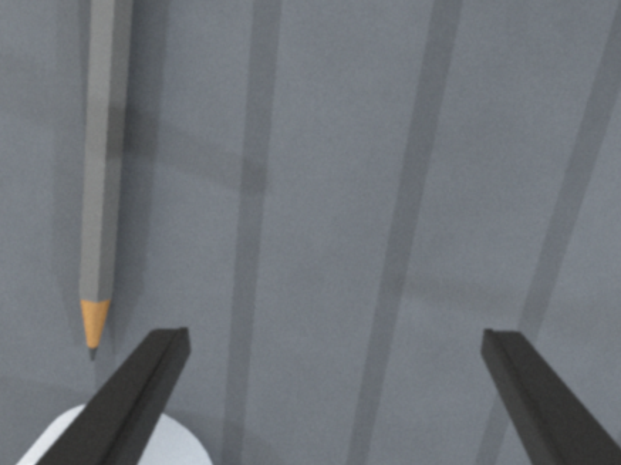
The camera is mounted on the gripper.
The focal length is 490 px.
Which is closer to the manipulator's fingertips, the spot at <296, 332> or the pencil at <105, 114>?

the spot at <296, 332>

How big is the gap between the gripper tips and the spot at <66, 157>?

87 millimeters

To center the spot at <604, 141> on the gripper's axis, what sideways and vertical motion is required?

65 millimeters to the right; 30 millimeters up

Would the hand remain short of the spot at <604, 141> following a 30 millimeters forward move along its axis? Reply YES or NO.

YES

